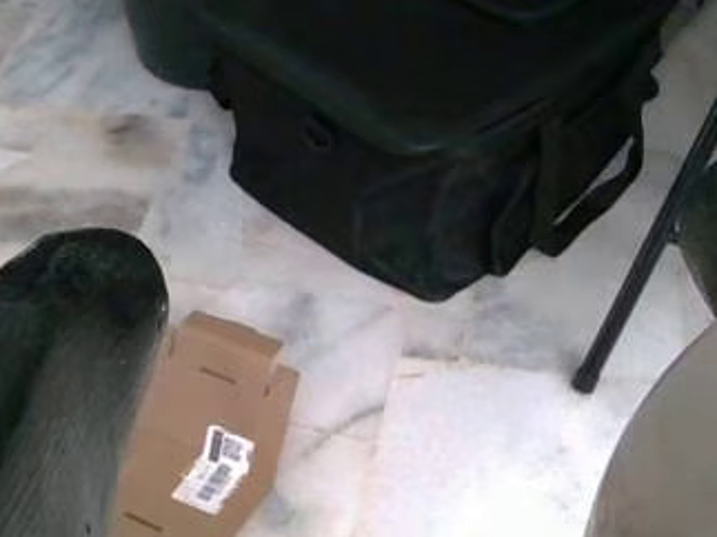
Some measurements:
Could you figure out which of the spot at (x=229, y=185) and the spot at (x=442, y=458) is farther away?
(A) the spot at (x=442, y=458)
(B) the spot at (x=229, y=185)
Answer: (B) the spot at (x=229, y=185)
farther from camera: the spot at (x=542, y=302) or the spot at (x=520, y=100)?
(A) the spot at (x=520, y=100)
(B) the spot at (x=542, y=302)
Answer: (B) the spot at (x=542, y=302)
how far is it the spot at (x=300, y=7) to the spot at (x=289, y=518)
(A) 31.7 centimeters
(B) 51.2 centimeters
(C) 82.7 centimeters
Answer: (B) 51.2 centimeters
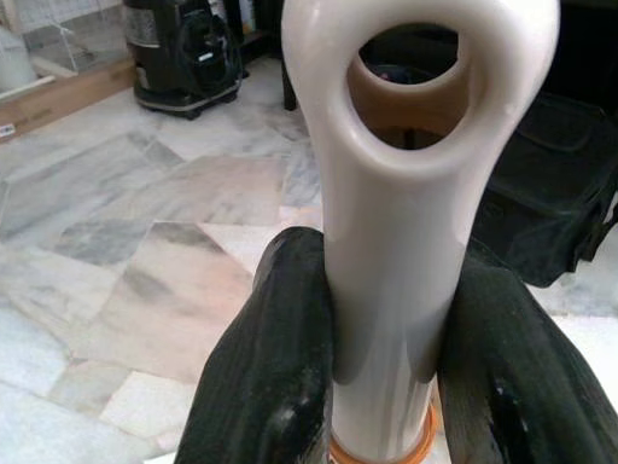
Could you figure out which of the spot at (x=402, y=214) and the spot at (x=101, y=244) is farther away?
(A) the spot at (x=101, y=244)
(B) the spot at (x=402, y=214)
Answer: (A) the spot at (x=101, y=244)
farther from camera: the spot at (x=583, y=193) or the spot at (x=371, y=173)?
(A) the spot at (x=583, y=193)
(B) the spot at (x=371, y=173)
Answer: (A) the spot at (x=583, y=193)
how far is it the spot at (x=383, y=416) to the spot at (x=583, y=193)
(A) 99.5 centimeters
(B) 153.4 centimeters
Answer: (A) 99.5 centimeters
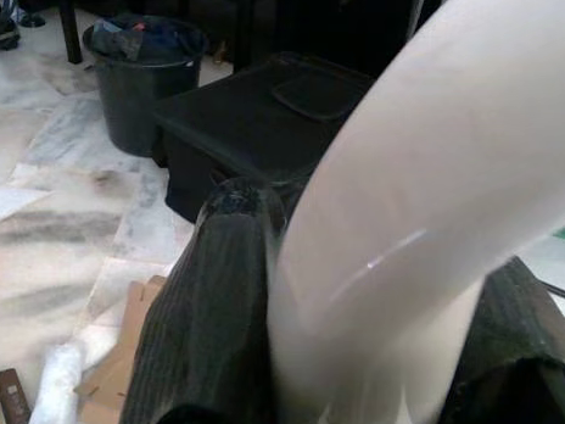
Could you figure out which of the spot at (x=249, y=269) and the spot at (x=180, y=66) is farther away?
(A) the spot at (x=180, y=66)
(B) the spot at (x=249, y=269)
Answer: (A) the spot at (x=180, y=66)
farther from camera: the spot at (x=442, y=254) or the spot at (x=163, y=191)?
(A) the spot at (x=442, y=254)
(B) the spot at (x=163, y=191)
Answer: (B) the spot at (x=163, y=191)
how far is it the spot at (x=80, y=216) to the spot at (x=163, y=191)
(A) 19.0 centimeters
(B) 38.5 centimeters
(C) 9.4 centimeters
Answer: (A) 19.0 centimeters
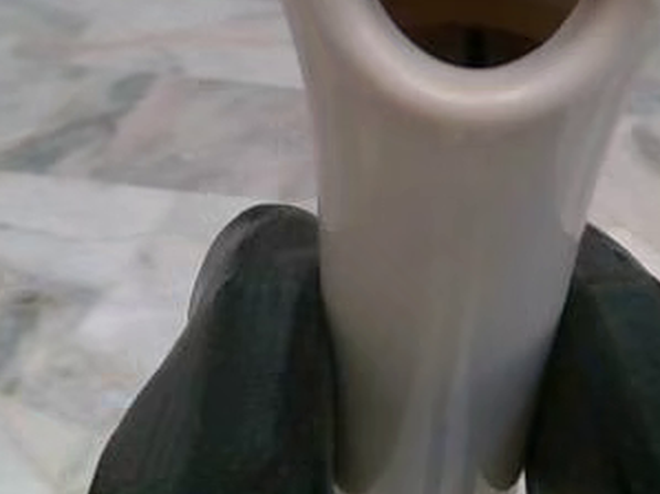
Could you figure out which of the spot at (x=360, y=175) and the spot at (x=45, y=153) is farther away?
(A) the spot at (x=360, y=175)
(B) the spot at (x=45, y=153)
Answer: (B) the spot at (x=45, y=153)
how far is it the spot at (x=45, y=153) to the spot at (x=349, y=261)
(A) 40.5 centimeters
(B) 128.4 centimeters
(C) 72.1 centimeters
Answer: (B) 128.4 centimeters
